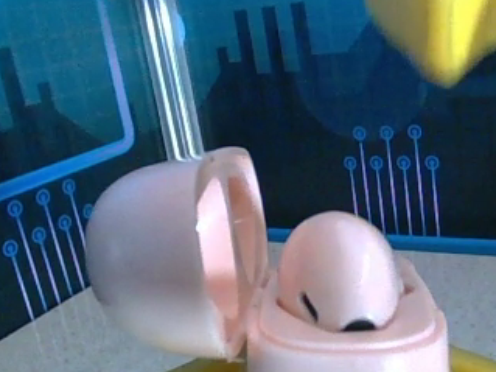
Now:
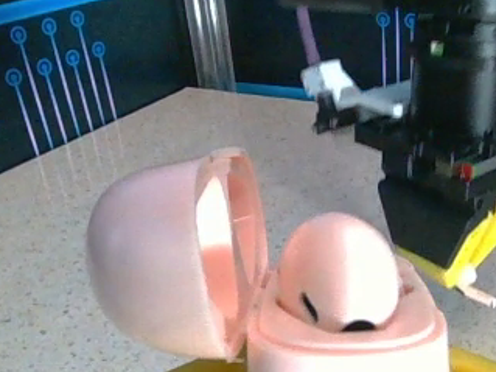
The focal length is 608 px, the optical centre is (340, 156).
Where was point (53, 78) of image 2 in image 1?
[47, 244]
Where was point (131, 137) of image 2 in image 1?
hidden
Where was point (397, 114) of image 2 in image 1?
hidden
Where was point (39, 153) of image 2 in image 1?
[34, 317]
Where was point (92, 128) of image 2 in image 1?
[84, 287]
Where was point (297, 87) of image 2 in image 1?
[276, 228]
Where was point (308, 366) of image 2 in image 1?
moved
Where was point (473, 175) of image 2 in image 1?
hidden
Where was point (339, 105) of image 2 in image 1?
hidden
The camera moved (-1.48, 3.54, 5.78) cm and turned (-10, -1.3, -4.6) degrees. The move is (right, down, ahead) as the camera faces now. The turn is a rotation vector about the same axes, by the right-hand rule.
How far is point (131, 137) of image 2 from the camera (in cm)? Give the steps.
In image 1: hidden, so can't triangulate
Estimated depth ≈ 67.0 cm
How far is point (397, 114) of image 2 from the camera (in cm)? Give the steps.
In image 1: hidden, so can't triangulate
Estimated depth ≈ 31.8 cm
